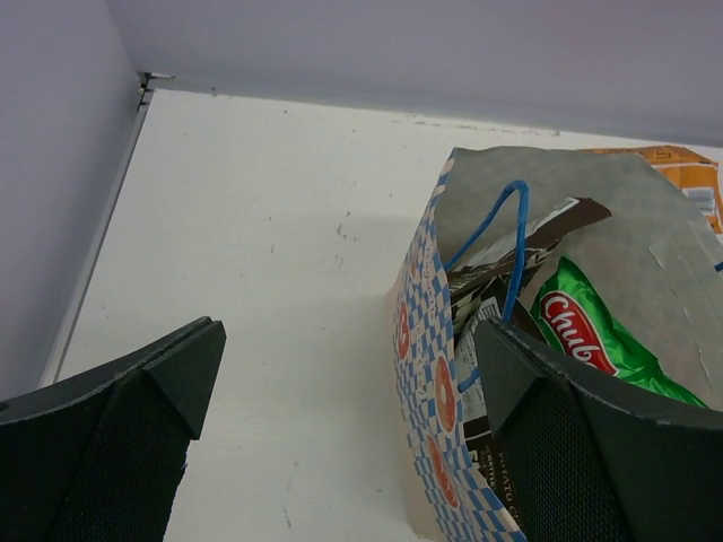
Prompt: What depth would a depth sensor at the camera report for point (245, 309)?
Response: 52.9cm

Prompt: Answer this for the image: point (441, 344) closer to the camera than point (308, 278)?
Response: yep

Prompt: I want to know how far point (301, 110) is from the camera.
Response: 68.4cm

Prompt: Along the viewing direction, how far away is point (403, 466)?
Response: 47.0cm

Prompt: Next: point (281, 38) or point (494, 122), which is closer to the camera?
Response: point (281, 38)

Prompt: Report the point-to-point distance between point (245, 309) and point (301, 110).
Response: 33.9cm

